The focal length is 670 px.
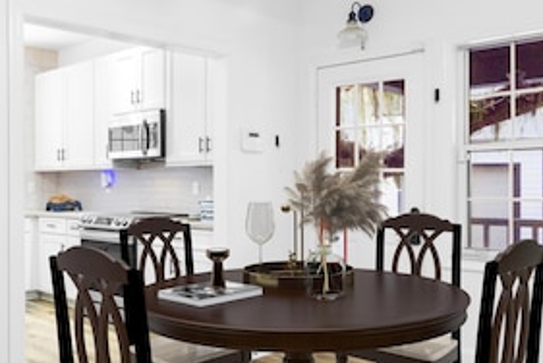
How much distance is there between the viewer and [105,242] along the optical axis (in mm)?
5550

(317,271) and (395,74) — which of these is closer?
(317,271)

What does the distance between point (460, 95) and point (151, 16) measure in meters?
1.94

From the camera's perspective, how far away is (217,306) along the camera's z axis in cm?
206

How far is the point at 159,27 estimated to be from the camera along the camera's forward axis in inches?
150

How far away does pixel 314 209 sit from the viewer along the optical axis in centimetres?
237

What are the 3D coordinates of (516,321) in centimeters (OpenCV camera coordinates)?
(69, 40, 201)

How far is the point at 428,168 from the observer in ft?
14.2

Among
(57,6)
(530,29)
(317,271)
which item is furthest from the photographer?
(530,29)

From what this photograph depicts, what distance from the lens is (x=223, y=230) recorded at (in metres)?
4.39

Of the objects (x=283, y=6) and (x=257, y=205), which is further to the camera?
(x=283, y=6)

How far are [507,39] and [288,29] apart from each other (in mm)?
1457

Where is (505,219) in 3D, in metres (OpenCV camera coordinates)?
(1.37, 0.23, 4.16)

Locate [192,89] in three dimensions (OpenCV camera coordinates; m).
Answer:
(-0.62, -0.70, 5.06)

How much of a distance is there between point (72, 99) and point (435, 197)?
12.3ft

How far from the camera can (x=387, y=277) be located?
2.82 metres

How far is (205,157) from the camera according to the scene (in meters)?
4.90

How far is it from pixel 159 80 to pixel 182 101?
0.34 meters

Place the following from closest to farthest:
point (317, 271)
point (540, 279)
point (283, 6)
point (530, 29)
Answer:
point (540, 279) < point (317, 271) < point (530, 29) < point (283, 6)

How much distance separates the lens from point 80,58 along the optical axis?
22.2ft

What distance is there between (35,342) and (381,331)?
3.55m

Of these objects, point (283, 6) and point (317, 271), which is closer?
point (317, 271)

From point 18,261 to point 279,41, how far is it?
2490 millimetres
